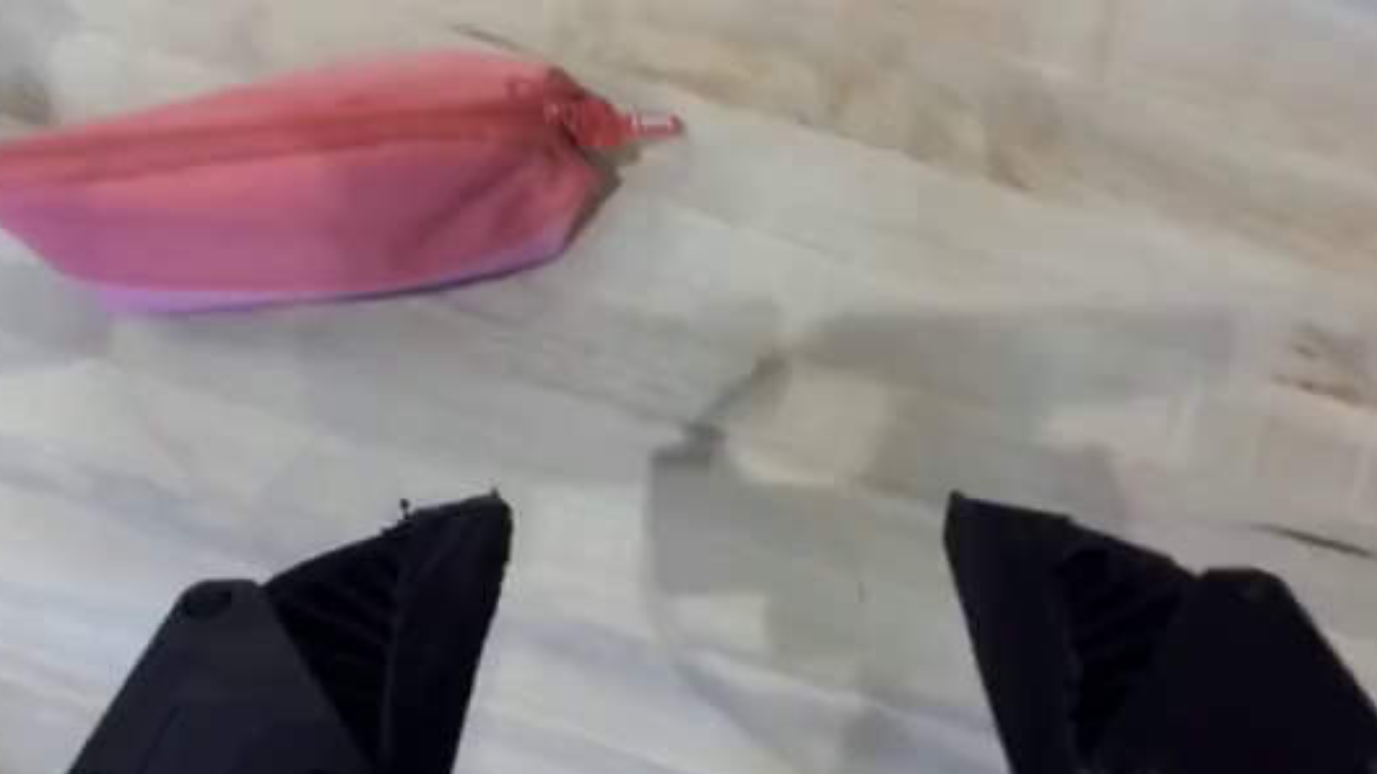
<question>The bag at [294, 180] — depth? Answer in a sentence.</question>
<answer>The bag at [294, 180] is at a depth of 32.4 centimeters.</answer>
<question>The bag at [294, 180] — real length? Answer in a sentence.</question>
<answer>The maximum extent of the bag at [294, 180] is roughly 24.6 centimeters.</answer>
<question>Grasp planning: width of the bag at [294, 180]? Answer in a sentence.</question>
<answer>The bag at [294, 180] has a width of 8.2 centimeters.</answer>
